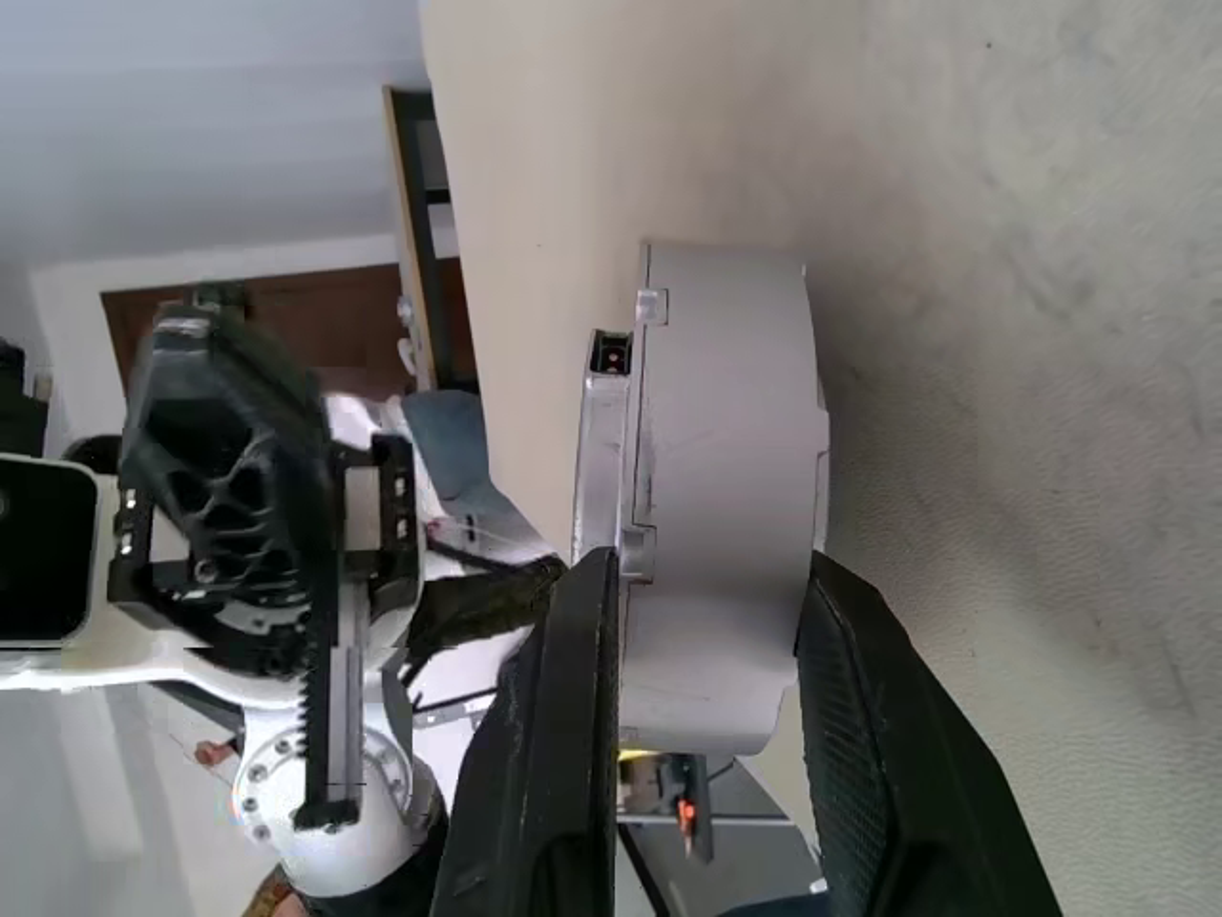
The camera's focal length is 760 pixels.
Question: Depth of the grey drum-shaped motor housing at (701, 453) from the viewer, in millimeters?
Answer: ~90mm

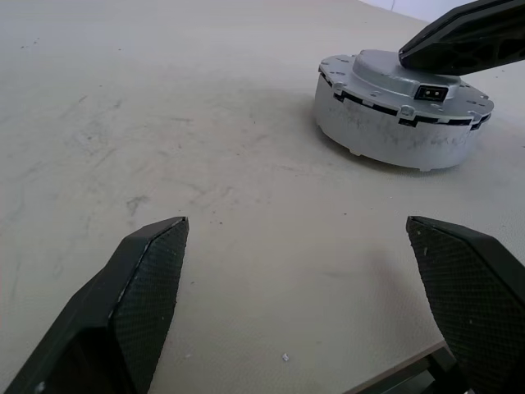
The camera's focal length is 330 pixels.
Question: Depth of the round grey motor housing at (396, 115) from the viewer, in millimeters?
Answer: ~157mm

